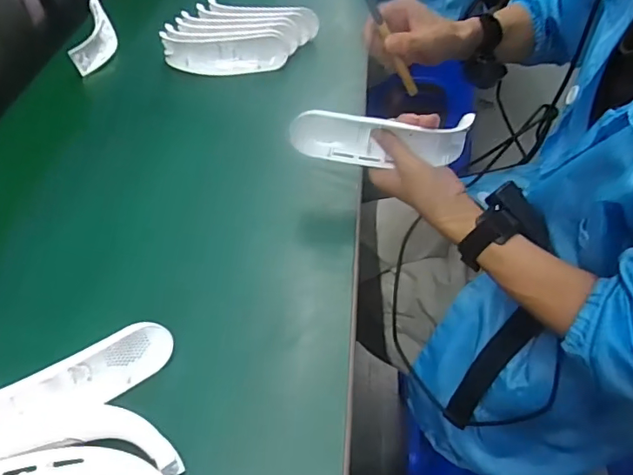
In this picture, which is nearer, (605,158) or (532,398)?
(605,158)

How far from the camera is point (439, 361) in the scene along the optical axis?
682mm

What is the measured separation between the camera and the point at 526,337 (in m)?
0.599

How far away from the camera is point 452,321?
65.7cm

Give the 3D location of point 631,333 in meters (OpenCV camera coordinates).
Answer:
(0.261, 0.080, 0.431)

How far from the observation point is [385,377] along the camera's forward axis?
124.1 cm

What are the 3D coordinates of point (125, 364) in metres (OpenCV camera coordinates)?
(-0.161, 0.106, 0.423)

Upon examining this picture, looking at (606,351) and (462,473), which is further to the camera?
(462,473)

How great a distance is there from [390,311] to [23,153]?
1.817 feet

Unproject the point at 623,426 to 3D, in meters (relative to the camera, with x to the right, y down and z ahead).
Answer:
(0.367, 0.227, 0.623)

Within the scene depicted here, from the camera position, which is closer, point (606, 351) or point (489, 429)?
point (606, 351)

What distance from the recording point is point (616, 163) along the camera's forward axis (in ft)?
1.435

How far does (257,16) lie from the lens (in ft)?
2.643

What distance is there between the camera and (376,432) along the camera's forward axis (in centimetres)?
119.4

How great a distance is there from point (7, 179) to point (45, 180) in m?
0.045

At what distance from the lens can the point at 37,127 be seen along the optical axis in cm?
71.3

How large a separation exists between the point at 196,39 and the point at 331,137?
35.7 cm

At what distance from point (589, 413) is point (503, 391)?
0.092m

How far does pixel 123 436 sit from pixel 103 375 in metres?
0.064

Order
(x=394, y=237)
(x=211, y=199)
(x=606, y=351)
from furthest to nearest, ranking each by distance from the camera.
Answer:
(x=394, y=237) > (x=211, y=199) > (x=606, y=351)

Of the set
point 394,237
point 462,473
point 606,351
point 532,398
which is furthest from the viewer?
point 462,473

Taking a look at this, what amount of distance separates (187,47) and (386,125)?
0.397 m

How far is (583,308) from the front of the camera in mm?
460
